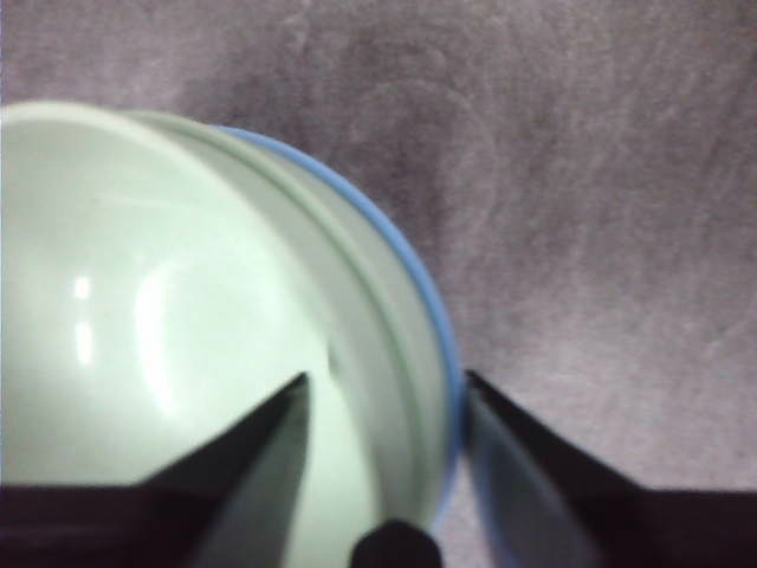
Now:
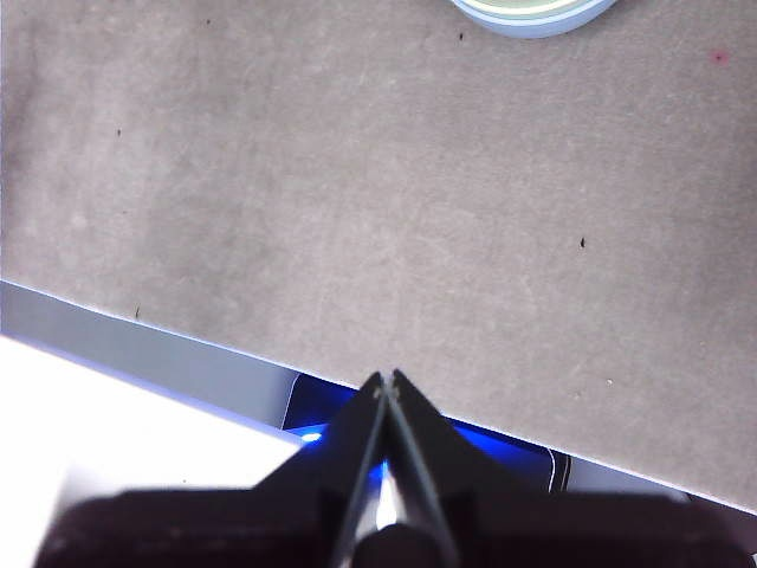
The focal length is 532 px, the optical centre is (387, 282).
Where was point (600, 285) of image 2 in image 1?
out of view
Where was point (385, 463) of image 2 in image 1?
on the gripper
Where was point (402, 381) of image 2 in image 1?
on the gripper
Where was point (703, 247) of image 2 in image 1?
out of view
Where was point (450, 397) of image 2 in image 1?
out of view
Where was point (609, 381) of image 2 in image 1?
out of view
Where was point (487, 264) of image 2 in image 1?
out of view
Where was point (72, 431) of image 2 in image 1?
out of view
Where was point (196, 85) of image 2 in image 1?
out of view
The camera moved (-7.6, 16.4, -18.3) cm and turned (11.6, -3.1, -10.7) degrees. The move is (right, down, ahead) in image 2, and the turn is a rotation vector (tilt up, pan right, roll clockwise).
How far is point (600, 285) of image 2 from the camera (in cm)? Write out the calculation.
Match in image 1: out of view, so can't triangulate
Depth ≈ 32.8 cm
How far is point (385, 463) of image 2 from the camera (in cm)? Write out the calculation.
Match in image 1: it moves with the camera, so can't triangulate
Depth ≈ 11.9 cm
